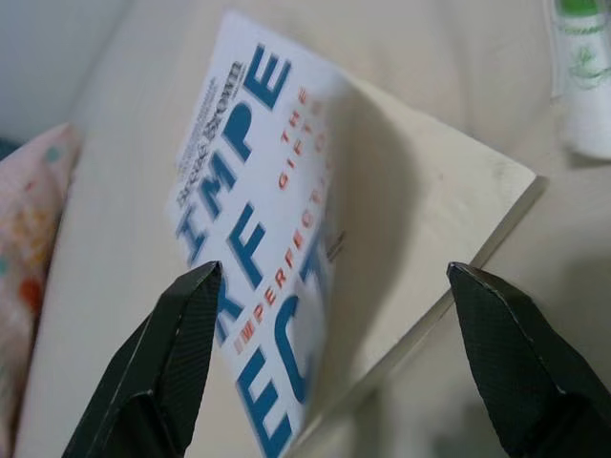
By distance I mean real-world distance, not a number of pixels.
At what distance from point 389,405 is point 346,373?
0.016 metres

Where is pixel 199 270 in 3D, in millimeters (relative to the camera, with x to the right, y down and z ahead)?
(-28, 12, 102)

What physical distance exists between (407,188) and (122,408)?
0.100 meters

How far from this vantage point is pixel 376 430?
4.69 inches

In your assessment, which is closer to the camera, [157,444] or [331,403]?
[157,444]

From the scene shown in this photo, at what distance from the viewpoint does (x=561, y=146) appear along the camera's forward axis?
10.4cm

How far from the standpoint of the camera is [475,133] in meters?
0.119

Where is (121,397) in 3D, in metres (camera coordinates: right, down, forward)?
(-0.031, 0.029, 0.065)

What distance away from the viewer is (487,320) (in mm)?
87

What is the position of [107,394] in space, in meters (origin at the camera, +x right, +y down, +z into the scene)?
(-0.034, 0.029, 0.066)

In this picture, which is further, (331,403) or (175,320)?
(331,403)

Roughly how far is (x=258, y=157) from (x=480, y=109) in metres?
0.094

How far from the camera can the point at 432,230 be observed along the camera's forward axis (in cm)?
11.7

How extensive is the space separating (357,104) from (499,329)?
0.105 meters

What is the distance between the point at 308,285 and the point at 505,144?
0.244 feet

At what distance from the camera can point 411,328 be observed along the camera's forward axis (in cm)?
11.3

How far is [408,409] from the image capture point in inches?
4.47

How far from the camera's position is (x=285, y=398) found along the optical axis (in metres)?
0.127

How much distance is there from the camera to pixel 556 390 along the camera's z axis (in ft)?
0.216

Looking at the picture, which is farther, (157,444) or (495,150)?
(495,150)

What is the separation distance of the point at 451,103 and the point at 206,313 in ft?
0.334
